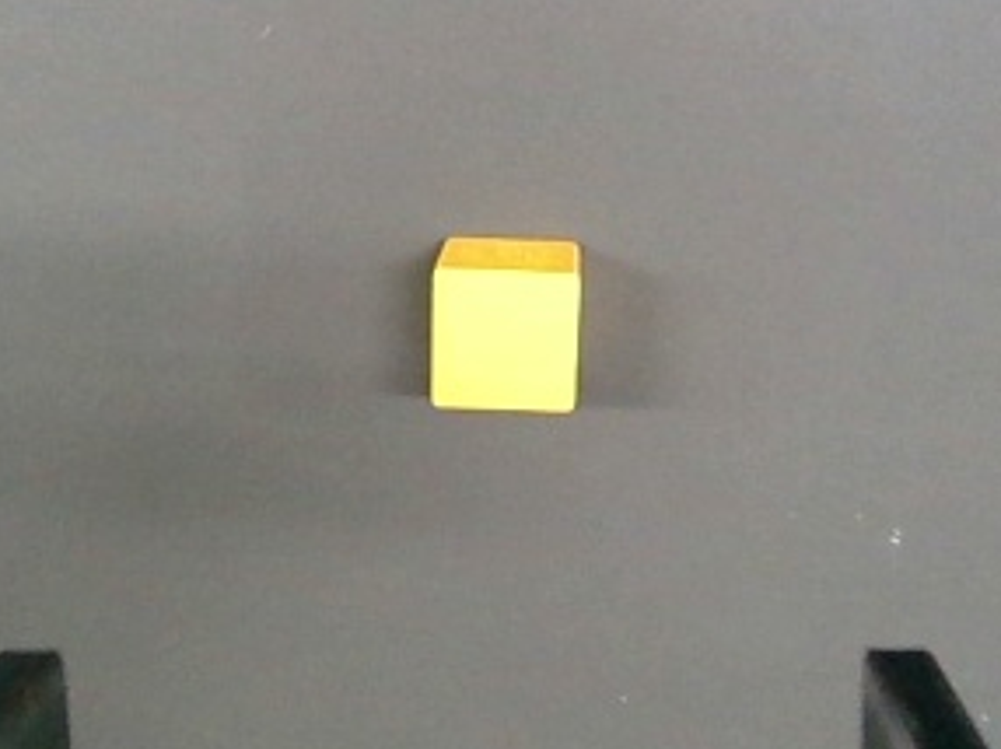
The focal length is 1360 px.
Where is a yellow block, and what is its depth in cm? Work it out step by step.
Pixel: (502, 323)
Endpoints: (428, 325), (582, 325)
Apparent size = 582 − 428 = 154 px
True size ≈ 5.3 cm
Depth = focal length × true size / apparent size = 1360 × 5.3 / 154 = 46.8 cm
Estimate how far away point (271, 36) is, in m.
0.495
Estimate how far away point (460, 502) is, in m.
0.529
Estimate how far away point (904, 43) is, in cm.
49.4
